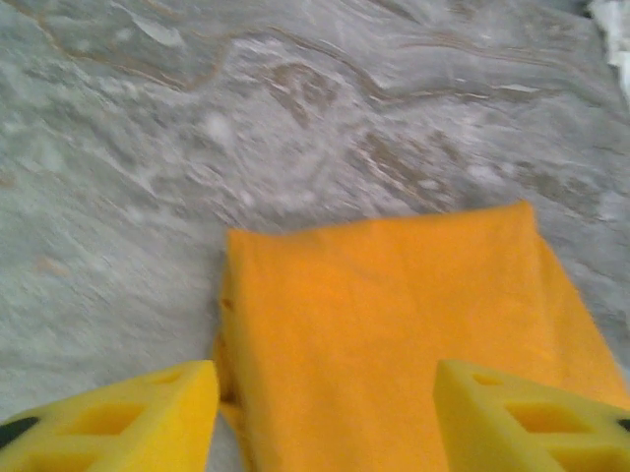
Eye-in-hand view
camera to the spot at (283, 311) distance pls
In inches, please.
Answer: 7.4 inches
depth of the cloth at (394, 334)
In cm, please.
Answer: 21.7 centimeters
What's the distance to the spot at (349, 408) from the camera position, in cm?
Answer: 18.7 centimeters
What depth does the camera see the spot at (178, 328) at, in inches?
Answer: 7.9 inches
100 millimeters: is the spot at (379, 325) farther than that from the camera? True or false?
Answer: true
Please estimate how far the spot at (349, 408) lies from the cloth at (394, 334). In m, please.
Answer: 0.049 meters
